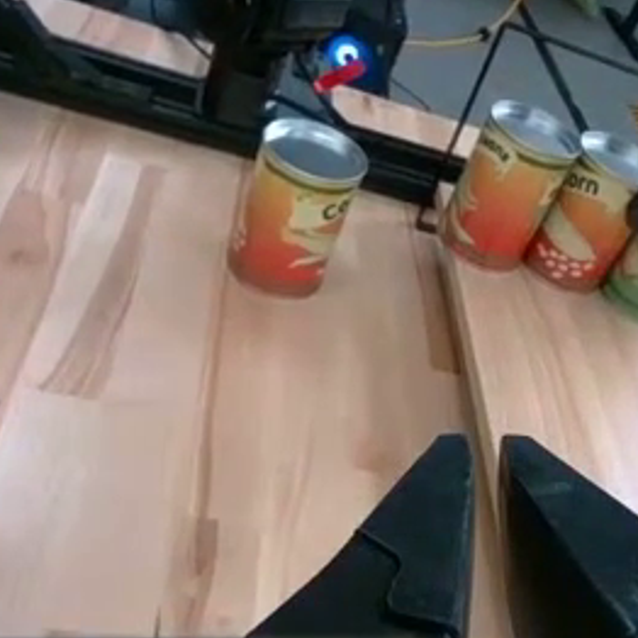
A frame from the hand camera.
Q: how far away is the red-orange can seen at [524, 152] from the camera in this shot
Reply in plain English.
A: The depth is 0.515 meters.
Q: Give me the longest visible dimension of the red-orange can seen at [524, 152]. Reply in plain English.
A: 0.111 meters.
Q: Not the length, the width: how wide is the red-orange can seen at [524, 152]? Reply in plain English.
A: Close to 0.062 meters.
